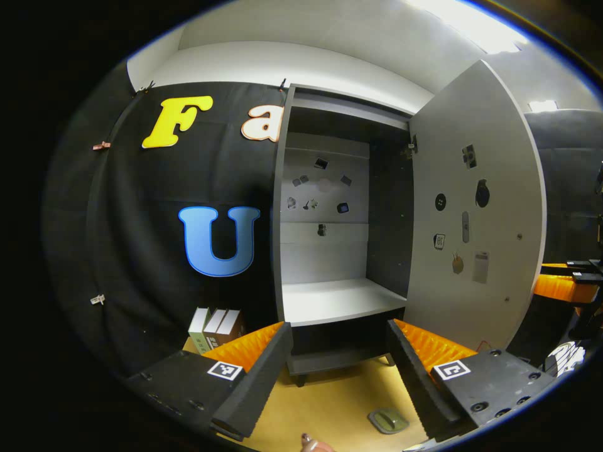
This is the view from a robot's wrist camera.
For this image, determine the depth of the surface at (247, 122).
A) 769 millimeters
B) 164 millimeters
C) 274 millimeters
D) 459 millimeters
A) 769 millimeters
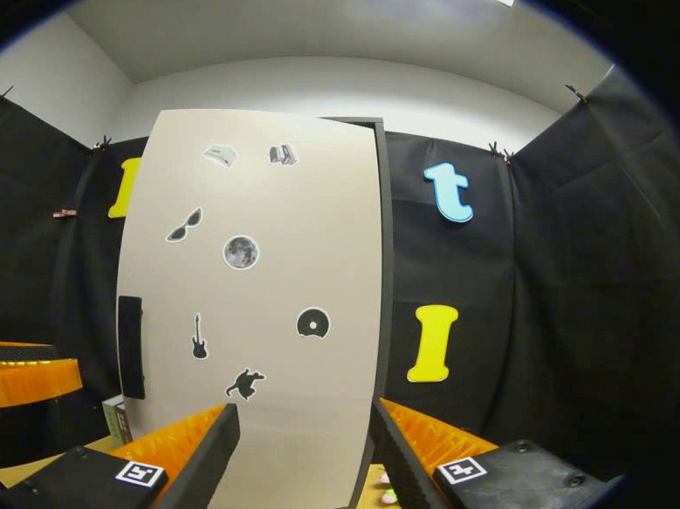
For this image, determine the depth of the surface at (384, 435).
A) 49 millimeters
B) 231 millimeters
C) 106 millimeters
C) 106 millimeters
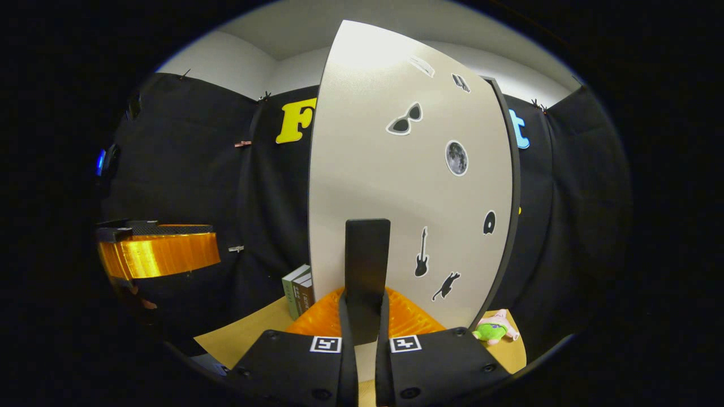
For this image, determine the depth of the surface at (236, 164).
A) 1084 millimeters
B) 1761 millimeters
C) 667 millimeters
C) 667 millimeters
